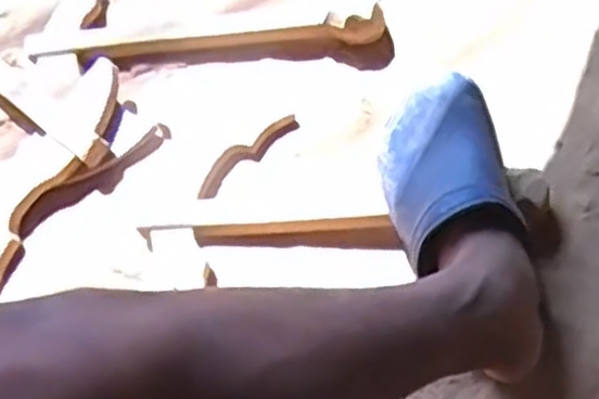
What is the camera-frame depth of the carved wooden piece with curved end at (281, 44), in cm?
87.9
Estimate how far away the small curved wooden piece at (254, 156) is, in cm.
83.6
